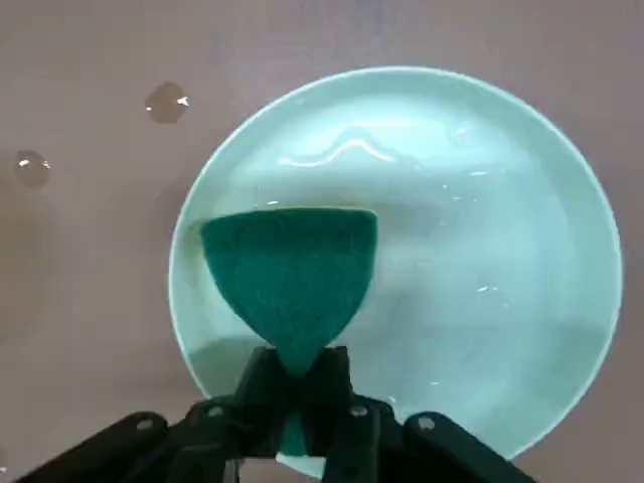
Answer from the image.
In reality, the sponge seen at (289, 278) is 5.0 centimeters wide.
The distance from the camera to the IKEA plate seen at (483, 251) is 16.8 centimeters.
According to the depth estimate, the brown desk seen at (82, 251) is 18.6 centimeters from the camera.
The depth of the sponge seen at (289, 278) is 13.1 centimeters.
